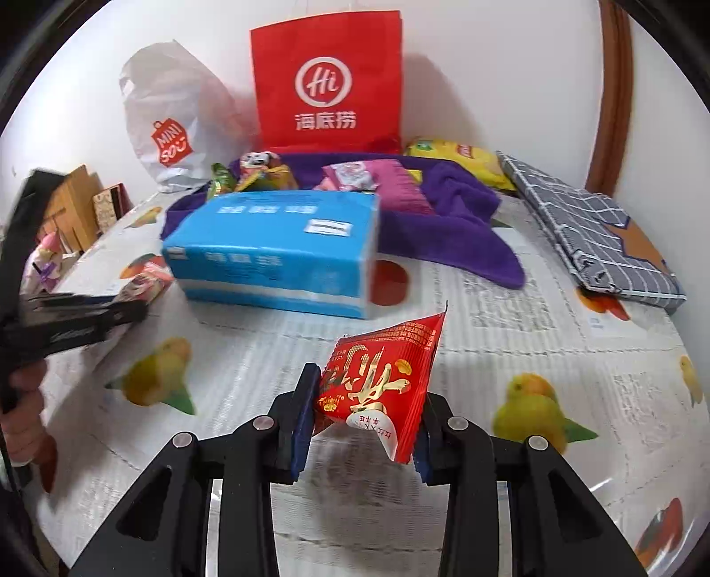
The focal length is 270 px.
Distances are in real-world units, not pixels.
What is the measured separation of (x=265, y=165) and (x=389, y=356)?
304 millimetres

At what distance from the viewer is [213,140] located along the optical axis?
0.345 m

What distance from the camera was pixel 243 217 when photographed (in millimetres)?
171

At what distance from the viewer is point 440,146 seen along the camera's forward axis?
0.380 m

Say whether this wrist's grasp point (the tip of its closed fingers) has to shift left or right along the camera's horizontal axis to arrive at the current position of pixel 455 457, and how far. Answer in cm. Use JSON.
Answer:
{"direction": "right", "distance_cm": 2.6}

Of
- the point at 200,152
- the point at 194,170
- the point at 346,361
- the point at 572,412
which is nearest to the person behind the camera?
the point at 346,361

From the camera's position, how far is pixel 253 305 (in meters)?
0.192

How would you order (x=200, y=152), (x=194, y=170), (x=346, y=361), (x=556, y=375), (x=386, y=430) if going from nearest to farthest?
(x=386, y=430), (x=346, y=361), (x=556, y=375), (x=200, y=152), (x=194, y=170)

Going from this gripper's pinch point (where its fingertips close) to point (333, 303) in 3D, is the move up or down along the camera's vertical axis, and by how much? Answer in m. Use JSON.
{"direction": "up", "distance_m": 0.036}

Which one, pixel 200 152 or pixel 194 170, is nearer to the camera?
pixel 200 152

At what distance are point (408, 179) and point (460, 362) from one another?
0.161 metres

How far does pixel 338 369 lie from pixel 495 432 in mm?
97

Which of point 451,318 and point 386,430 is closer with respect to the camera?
point 386,430

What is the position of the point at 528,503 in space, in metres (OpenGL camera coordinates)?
(0.043, -0.052, -0.046)

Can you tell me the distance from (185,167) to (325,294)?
431 millimetres

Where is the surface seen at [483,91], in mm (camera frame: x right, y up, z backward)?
(227, 393, -357)

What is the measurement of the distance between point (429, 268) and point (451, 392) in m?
0.113

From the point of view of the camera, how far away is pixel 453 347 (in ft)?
0.547

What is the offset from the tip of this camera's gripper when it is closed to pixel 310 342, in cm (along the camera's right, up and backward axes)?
(-3.3, 1.1, -4.2)

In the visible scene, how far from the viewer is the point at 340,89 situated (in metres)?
0.303

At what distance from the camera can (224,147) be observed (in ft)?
1.197

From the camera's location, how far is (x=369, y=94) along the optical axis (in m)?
0.303

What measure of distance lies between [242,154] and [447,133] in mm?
378

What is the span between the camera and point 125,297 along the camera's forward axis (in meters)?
0.174

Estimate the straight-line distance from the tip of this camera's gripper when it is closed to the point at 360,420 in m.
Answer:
0.052

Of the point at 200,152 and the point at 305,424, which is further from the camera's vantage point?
the point at 200,152

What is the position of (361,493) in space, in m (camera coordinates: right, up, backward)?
(0.000, -0.087, -0.103)
